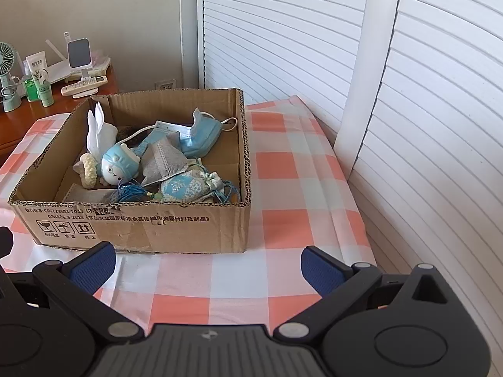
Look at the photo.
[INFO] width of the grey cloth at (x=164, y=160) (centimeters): 5
